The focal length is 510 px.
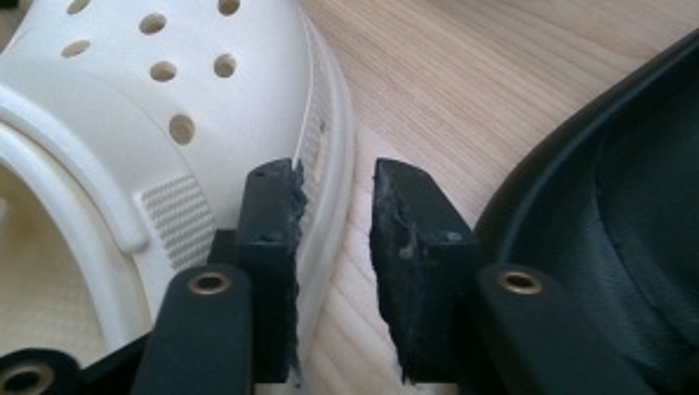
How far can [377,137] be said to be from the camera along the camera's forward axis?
18.8 centimetres

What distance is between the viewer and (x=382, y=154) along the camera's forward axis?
0.18 meters

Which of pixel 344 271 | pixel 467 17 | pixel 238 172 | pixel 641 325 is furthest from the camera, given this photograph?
pixel 467 17

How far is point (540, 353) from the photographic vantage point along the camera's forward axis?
0.195 feet

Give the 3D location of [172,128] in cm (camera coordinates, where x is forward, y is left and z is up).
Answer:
(9.6, 3.4, 1.4)

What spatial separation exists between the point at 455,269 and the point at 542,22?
165 millimetres

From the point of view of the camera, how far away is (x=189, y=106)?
99mm

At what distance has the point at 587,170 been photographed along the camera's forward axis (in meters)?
0.15

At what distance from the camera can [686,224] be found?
0.468ft

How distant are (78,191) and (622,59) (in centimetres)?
19.3

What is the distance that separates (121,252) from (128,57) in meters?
0.05

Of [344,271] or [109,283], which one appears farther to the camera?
[344,271]

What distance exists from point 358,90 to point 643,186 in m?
0.10

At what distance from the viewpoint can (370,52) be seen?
0.675ft

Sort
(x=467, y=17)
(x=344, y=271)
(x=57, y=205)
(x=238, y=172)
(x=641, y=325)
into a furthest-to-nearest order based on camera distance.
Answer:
(x=467, y=17) → (x=344, y=271) → (x=641, y=325) → (x=238, y=172) → (x=57, y=205)

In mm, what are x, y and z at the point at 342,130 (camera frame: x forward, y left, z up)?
(169, 3, 22)

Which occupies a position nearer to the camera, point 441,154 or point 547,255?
point 547,255

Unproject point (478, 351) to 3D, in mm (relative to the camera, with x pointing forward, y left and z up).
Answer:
(72, -17, -21)

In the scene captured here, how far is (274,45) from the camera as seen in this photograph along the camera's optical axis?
5.36 inches

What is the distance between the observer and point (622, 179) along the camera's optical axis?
15.0 cm

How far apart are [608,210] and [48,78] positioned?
140 millimetres

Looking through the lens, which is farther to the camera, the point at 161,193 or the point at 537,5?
the point at 537,5

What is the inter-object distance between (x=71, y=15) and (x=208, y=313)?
11.1 cm
